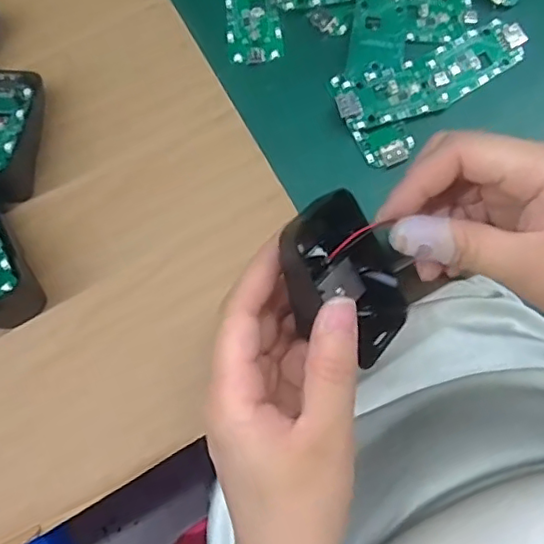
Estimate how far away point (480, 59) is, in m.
0.335
